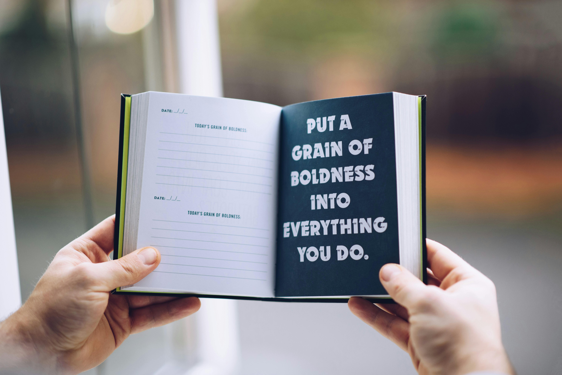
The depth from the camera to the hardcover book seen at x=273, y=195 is 35.4cm.
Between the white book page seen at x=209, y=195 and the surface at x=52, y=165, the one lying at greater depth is the surface at x=52, y=165.
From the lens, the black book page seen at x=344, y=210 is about 33.0cm away.
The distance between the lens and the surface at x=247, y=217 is 34.4cm.
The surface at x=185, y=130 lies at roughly 34.2cm from the camera.
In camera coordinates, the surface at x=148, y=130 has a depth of 34.0cm.
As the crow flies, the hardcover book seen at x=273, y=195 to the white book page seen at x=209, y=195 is 4.9cm.
